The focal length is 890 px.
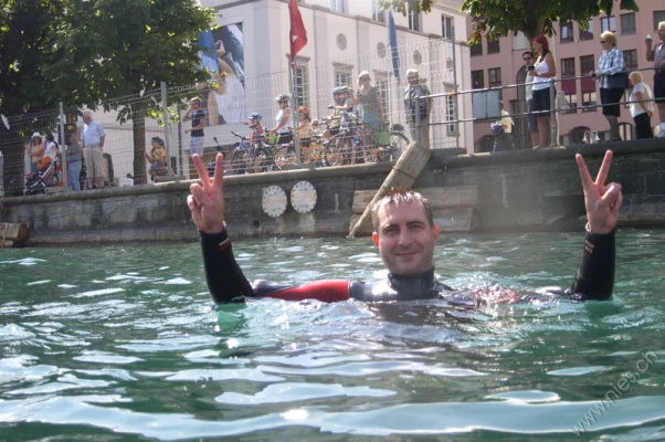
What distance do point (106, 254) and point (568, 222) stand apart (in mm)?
7231

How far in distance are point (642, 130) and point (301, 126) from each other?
6013 millimetres

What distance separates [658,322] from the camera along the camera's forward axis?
5227 mm

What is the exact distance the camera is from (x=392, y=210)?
17.9ft

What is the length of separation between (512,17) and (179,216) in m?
7.24

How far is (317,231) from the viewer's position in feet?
51.5

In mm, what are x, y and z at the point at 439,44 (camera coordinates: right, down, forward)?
(1788, -2956, 14930)

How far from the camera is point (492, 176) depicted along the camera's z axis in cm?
1434

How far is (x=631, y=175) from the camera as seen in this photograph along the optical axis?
13.2 m

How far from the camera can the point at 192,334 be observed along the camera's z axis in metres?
5.38

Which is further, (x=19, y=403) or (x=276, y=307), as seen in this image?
(x=276, y=307)

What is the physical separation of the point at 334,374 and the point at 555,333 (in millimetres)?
1538

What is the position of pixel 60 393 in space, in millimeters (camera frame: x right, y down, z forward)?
(-1197, 760, 3912)

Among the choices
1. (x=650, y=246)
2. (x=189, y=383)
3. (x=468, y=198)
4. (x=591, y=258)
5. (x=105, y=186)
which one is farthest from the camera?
(x=105, y=186)

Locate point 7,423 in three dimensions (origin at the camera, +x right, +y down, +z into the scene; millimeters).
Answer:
(-1254, 781, 3430)

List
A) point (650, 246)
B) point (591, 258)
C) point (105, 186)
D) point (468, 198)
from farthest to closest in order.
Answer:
1. point (105, 186)
2. point (468, 198)
3. point (650, 246)
4. point (591, 258)

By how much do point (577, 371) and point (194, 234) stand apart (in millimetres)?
13554

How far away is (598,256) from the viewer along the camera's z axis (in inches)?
201

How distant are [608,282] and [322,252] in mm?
6766

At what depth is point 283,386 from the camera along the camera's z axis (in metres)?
3.82

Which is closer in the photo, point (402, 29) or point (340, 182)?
point (340, 182)

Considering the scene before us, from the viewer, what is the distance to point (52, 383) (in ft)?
13.6

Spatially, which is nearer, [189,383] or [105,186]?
[189,383]
